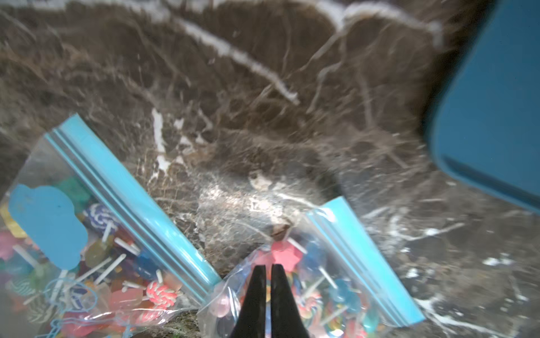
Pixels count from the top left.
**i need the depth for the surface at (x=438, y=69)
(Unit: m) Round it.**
Approx. 0.11 m.

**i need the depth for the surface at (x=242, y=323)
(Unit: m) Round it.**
Approx. 0.06 m.

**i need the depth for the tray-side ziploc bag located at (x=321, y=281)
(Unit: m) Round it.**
Approx. 0.14 m.

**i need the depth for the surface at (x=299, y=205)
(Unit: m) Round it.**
Approx. 0.14 m.

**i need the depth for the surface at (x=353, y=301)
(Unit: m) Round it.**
Approx. 0.15 m.

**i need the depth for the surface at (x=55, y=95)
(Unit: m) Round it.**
Approx. 0.12 m.

